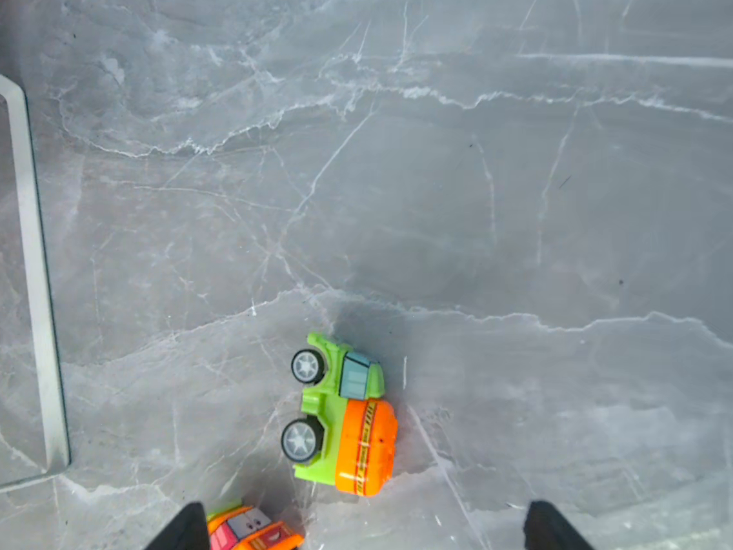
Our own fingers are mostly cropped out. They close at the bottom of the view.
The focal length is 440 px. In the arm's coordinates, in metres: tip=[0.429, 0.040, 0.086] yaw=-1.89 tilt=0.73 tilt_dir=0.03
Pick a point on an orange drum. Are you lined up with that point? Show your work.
Orange drum: pixel (370, 424)
Where the gripper would land if it went straight down: (416, 460)
Error right in the picture ≈ -0.011 m
Error up in the picture ≈ 0.013 m
Picture right, in the arm's axes = (cos(yaw), sin(yaw)) = (cos(-1.89), sin(-1.89)) = (-0.314, -0.949)
Picture up, in the arm's axes = (-sin(yaw), cos(yaw)) = (0.949, -0.314)
Move = error right * picture right + error up * picture up = -0.011 * (-0.314, -0.949) + 0.013 * (0.949, -0.314) = (0.016, 0.006) m
Target = tip + move = (0.429, 0.040) + (0.016, 0.006) = (0.445, 0.046) m
Length of the move = sqrt(0.016^2 + 0.006^2) = 0.017 m
Lined up (within 0.02 m)? 0.017 < 0.02, so yes
